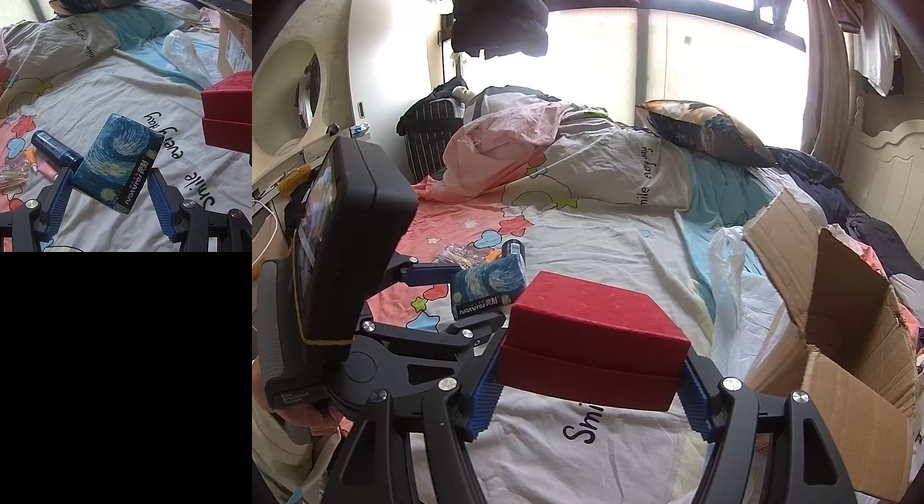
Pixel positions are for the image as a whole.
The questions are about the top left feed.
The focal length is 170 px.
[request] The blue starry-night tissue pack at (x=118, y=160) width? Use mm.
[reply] 44 millimetres.
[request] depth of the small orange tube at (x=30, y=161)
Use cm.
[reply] 31.2 centimetres.
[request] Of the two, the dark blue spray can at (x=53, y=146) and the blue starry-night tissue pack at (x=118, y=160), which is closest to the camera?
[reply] The blue starry-night tissue pack.
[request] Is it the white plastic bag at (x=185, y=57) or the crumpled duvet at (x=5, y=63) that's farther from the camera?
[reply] The crumpled duvet.
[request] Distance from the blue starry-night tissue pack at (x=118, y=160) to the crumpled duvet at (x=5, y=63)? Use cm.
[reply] 56.0 centimetres.
